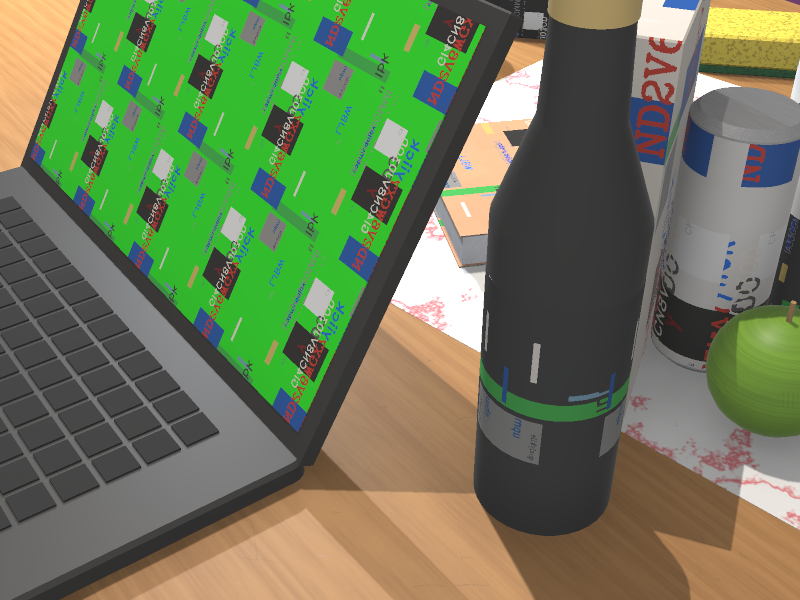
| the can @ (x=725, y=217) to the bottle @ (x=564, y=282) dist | 142 millimetres. |
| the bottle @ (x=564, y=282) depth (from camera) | 371 millimetres. |
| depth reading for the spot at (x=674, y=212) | 503 millimetres. |
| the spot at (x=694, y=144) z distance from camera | 474 millimetres. |
